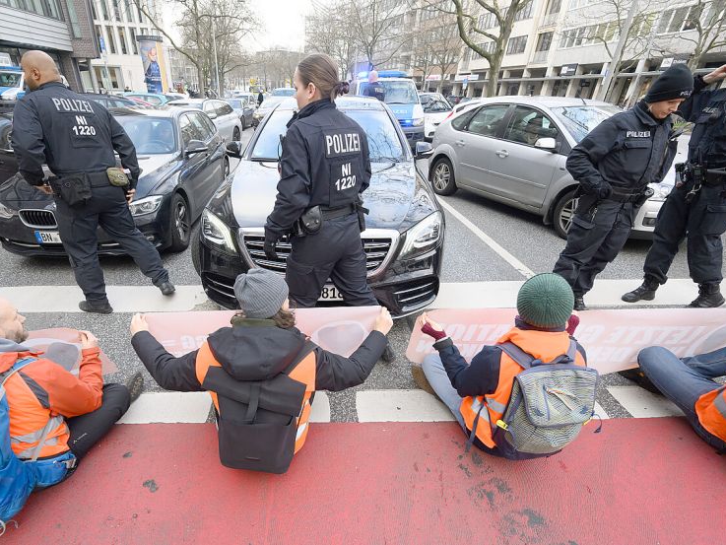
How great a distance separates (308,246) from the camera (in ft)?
7.72

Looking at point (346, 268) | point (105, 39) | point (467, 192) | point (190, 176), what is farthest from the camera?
point (105, 39)

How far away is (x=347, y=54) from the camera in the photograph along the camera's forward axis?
158 feet

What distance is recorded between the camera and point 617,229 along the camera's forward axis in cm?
349

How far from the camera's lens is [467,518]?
1.90 m

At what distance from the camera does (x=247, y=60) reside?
5239cm

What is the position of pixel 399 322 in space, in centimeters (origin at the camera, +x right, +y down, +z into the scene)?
(29, 43, 343)

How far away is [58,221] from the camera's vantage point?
9.61 feet

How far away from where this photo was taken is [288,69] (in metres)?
70.4

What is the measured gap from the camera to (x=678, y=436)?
250 cm

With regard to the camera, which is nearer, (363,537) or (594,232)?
(363,537)

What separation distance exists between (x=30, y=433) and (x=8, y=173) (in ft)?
17.4

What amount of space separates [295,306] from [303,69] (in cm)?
143

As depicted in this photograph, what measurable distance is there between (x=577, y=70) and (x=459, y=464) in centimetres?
4658

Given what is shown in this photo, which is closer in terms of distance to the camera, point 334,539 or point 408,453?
point 334,539

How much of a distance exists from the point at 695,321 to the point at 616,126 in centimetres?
152

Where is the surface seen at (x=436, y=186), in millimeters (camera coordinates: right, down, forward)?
(1351, -1631, 7634)

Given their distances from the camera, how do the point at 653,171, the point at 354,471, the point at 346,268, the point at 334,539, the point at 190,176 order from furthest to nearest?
the point at 190,176, the point at 653,171, the point at 346,268, the point at 354,471, the point at 334,539

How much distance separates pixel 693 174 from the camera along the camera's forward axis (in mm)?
3524

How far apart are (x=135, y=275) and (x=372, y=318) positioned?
301 centimetres

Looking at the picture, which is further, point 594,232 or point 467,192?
point 467,192

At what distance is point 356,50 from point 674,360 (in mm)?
45708

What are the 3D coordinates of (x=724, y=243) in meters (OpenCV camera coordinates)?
(4.73, -0.38, 5.71)
